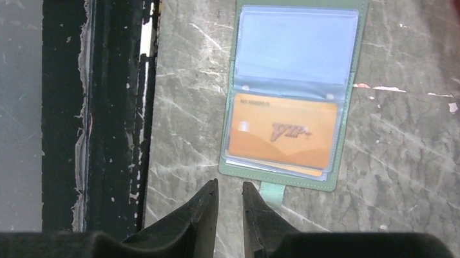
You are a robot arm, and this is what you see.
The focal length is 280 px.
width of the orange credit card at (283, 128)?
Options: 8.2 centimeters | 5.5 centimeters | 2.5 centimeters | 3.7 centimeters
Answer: 5.5 centimeters
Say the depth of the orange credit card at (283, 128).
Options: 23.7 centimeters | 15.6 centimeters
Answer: 23.7 centimeters
